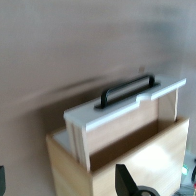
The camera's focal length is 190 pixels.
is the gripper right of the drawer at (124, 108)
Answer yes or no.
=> no
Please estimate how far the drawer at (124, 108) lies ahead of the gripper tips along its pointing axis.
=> around 215 millimetres
